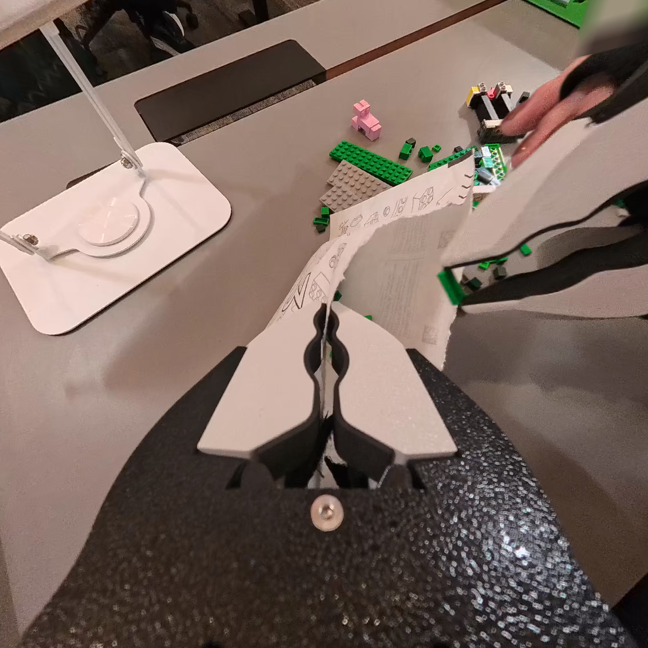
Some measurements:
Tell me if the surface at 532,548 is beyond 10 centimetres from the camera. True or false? false
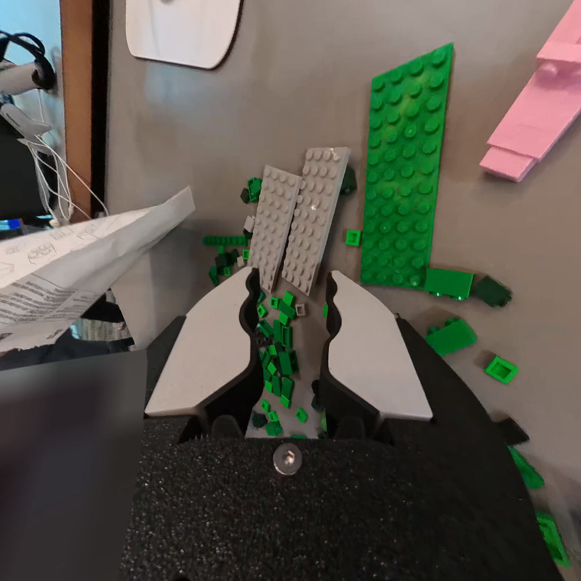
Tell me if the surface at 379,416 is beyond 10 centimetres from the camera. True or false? false
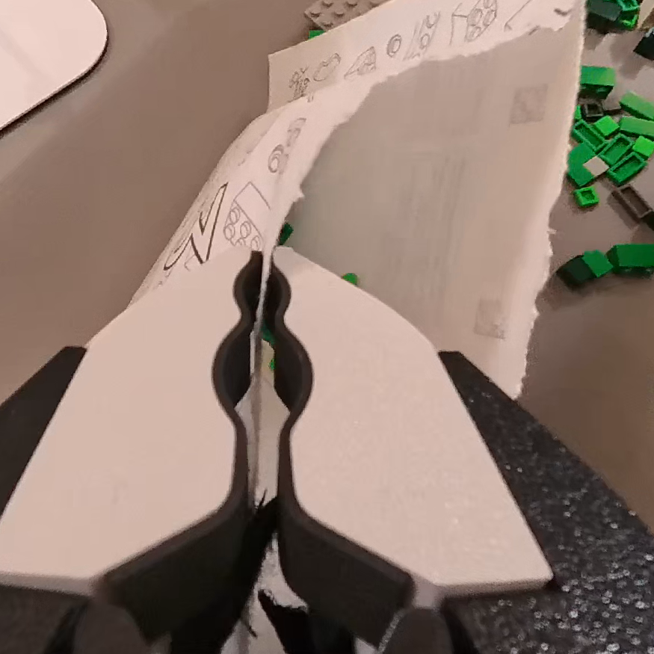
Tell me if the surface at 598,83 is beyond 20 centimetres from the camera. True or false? true
